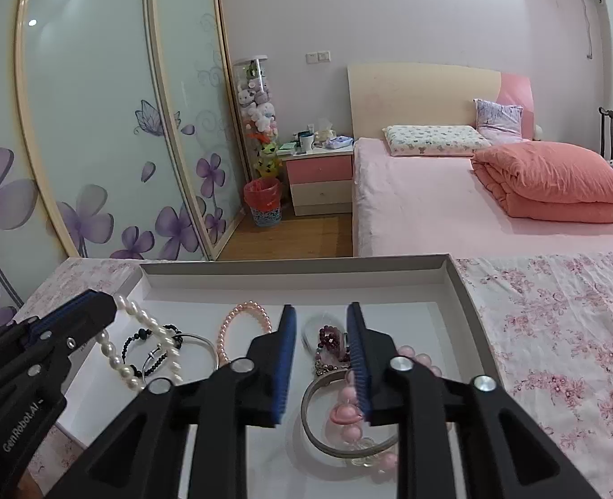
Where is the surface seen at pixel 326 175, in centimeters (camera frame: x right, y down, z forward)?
(12.4, -47.8, 174.5)

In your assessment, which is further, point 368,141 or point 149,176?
point 368,141

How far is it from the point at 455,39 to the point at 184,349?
2.242 m

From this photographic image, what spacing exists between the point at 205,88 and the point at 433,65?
60.72 inches

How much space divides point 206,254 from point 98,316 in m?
1.571

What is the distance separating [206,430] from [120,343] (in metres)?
0.238

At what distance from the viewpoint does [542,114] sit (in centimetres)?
143.0

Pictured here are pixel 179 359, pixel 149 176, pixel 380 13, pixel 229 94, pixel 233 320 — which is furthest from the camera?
pixel 229 94

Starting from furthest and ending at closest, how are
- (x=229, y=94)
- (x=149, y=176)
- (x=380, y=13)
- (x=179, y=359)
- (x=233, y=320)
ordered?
(x=229, y=94)
(x=380, y=13)
(x=149, y=176)
(x=233, y=320)
(x=179, y=359)

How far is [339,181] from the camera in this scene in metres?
1.749

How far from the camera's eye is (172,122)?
3.885 feet

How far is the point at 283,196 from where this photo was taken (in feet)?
6.554

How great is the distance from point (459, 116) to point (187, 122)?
5.884ft

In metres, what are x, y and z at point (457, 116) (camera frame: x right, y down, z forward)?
(1.066, -0.947, 1.596)

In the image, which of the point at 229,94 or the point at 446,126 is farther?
the point at 229,94

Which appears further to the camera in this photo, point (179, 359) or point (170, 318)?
point (170, 318)

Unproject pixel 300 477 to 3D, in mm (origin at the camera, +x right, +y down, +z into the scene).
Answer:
(-5, 131, 120)

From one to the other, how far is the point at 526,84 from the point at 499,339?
7.540 ft

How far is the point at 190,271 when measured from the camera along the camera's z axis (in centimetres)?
26.9

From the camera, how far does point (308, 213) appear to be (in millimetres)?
1923

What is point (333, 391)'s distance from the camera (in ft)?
0.549

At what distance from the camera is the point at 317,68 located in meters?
1.655

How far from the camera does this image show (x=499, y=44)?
1.238m
